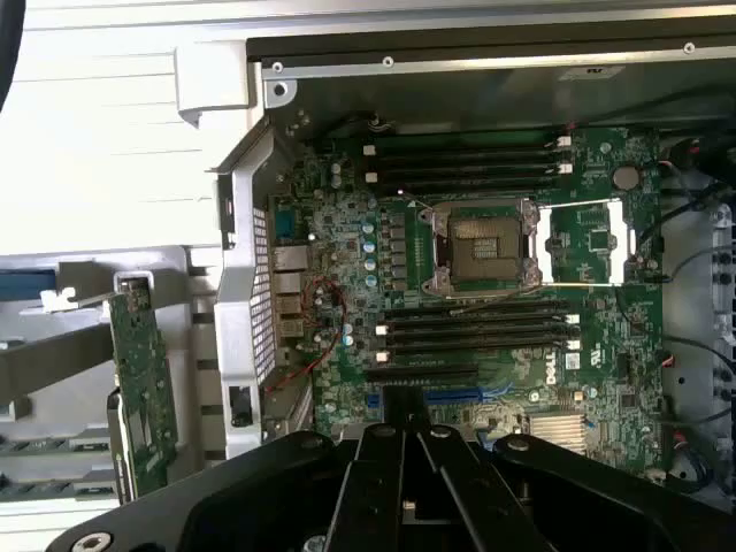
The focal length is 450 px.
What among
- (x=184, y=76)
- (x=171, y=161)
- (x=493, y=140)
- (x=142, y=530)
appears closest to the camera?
(x=142, y=530)

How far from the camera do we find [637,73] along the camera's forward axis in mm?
245

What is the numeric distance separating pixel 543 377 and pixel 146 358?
0.30 m

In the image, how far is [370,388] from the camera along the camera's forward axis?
363 mm

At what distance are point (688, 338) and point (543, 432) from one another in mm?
148

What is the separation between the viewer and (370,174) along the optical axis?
13.23 inches

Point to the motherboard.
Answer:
[482, 289]

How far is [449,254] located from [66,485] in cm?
36.4

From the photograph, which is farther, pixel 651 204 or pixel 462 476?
pixel 651 204

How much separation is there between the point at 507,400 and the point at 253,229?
0.25m

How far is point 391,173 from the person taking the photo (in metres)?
0.35

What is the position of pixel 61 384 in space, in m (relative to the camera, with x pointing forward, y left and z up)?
(0.375, 0.256, -0.087)

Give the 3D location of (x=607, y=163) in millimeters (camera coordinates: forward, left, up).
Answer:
(352, -188, 92)

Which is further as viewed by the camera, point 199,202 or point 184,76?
point 199,202

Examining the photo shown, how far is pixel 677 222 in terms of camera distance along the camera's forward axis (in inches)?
14.42

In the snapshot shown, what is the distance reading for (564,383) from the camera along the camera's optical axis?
0.36 meters

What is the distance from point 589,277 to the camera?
14.04 inches

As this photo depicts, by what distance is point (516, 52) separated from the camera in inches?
8.02
